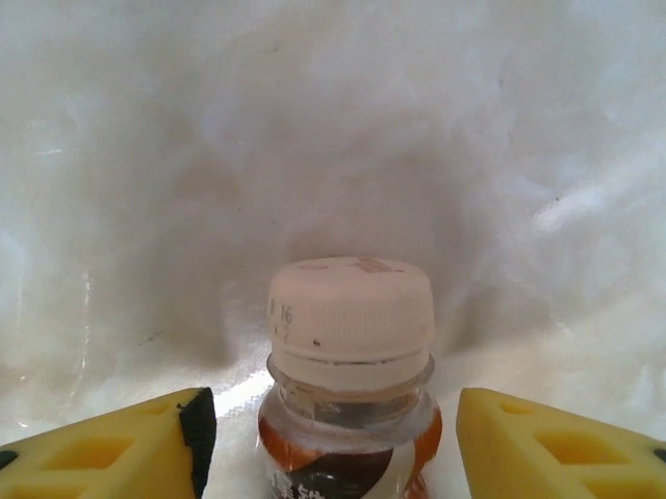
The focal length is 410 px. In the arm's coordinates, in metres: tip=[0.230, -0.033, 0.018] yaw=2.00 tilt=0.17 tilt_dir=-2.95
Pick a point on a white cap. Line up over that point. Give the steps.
White cap: pixel (350, 312)
Going straight down, the gripper lands at: (336, 408)
Gap right in the picture: about 0.002 m
Gap up in the picture: about 0.028 m
Picture right, in the arm's axes = (cos(yaw), sin(yaw)) = (cos(2.00), sin(2.00)) = (-0.416, 0.909)
Picture up, in the arm's axes = (-sin(yaw), cos(yaw)) = (-0.909, -0.416)
Move = gap right * picture right + gap up * picture up = 0.002 * (-0.416, 0.909) + 0.028 * (-0.909, -0.416) = (-0.026, -0.010) m
Goal = tip + move = (0.230, -0.033) + (-0.026, -0.010) = (0.204, -0.043) m
Length of the move = sqrt((-0.026)^2 + (-0.010)^2) = 0.028 m
Lined up before the move (within 0.02 m)? 0.028 >= 0.02, so no
